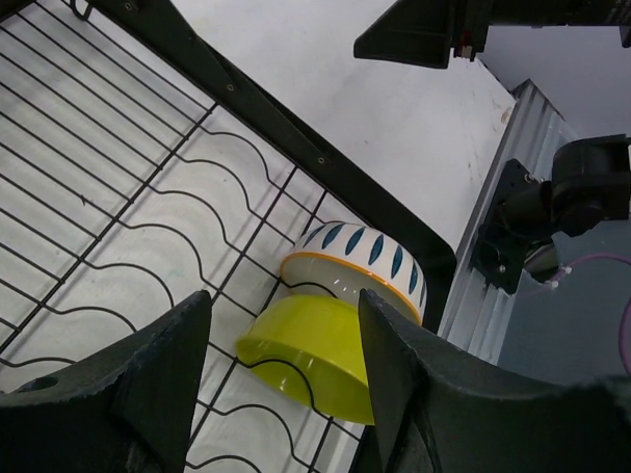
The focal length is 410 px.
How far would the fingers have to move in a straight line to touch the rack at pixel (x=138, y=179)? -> 21.9 centimeters.
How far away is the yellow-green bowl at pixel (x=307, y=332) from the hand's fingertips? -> 9.7 centimeters.
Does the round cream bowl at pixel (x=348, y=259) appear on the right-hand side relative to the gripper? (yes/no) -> Yes.
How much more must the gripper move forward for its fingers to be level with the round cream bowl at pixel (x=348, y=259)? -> 7.8 centimeters.
